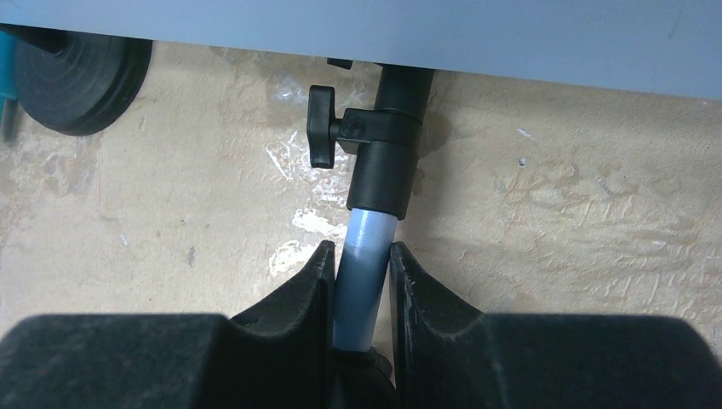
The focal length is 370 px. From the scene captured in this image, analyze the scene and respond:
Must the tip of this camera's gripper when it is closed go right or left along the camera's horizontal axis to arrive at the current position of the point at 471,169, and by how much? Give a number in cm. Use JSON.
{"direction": "right", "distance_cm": 4.8}

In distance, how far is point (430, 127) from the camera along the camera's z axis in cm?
17.4

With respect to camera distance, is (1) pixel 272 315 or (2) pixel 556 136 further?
(2) pixel 556 136

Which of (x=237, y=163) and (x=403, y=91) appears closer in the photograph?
(x=403, y=91)

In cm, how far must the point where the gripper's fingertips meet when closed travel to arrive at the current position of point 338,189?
4.6

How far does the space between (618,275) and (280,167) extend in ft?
0.531

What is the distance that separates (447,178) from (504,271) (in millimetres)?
48

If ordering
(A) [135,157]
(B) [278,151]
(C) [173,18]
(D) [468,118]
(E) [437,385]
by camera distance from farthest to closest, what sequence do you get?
(A) [135,157], (B) [278,151], (D) [468,118], (C) [173,18], (E) [437,385]

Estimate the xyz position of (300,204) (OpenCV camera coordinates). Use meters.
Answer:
(-0.034, -0.003, 0.191)

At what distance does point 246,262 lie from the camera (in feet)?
0.648

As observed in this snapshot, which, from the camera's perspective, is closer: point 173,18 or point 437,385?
point 437,385

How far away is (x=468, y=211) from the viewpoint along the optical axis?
165 millimetres

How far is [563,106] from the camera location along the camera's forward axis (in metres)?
0.157

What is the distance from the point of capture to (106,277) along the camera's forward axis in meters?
0.228

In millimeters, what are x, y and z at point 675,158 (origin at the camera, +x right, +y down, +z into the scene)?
(120, -21, 143)

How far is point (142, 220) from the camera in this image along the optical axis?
22.3cm

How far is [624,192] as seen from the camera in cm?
14.7

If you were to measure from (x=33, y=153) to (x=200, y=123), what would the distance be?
14.6cm

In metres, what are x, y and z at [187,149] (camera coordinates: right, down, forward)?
(-0.106, -0.036, 0.217)

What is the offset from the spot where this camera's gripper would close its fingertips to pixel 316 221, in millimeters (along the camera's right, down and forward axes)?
(-24, -10, 38)

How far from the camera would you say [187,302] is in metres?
0.207

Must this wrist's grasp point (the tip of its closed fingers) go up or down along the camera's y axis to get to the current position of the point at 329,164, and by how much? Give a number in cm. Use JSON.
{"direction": "up", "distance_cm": 3.5}

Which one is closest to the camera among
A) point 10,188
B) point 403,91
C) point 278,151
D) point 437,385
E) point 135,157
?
point 437,385

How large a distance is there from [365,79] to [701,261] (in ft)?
0.524

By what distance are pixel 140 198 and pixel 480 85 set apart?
0.205 metres

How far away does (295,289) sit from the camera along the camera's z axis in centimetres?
9.4

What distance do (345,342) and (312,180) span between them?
88mm
